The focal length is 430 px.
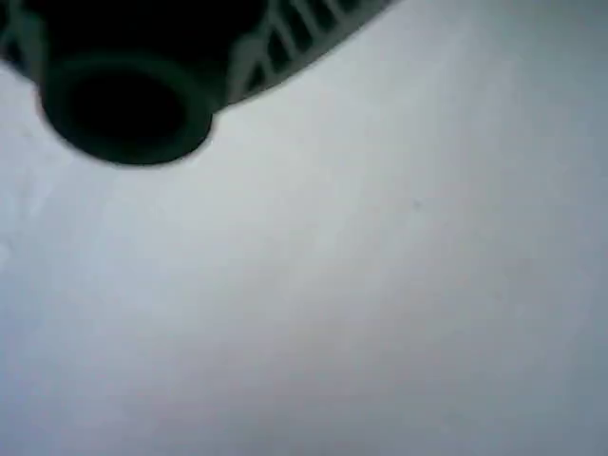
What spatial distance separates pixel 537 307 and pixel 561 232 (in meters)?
0.053

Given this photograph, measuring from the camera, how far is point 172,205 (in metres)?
0.254

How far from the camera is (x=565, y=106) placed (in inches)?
11.64

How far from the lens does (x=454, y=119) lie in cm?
28.4

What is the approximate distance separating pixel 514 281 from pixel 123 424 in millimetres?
252

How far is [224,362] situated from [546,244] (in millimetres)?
220

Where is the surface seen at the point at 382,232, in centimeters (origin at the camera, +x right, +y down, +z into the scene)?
(5.3, 0.7, 27.2)

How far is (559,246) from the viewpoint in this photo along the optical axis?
28.8 centimetres

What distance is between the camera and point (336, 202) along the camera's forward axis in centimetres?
26.9

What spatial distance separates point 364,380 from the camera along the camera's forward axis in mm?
262

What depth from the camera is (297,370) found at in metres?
0.257

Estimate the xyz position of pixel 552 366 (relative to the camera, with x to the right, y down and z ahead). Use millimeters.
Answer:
(164, 94, 280)

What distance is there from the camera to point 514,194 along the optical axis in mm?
286

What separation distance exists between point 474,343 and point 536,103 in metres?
0.166
